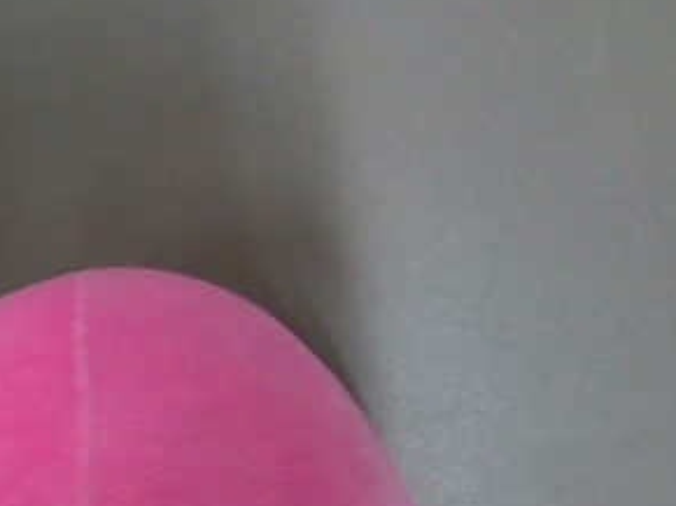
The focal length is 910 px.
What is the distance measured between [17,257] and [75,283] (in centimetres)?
6.0

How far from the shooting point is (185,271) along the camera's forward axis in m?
0.27

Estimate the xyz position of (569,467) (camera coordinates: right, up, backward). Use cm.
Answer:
(6.9, -6.5, -27.1)

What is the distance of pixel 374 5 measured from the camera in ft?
0.89

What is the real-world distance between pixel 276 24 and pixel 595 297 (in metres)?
0.12

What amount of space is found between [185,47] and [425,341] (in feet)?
0.36

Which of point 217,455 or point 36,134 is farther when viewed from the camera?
point 36,134

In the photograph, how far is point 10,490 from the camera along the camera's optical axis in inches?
6.40

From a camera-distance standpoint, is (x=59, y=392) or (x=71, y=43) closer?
(x=59, y=392)

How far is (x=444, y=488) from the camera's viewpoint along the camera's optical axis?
270 millimetres

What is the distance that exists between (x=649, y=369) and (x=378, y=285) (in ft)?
0.28

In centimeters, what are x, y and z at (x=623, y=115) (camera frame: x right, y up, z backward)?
(8.1, 3.9, -27.2)

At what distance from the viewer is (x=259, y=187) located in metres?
0.27

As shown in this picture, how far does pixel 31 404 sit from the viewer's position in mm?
173

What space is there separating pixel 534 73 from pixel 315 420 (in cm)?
12.9

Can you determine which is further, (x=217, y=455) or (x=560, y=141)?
(x=560, y=141)

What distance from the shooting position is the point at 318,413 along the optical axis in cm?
21.0

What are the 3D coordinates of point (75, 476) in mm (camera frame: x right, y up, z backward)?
(-50, -42, -164)

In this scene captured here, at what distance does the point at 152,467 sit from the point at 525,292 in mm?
141

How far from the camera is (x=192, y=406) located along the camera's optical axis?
17.8cm

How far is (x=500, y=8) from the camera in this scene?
0.27 meters
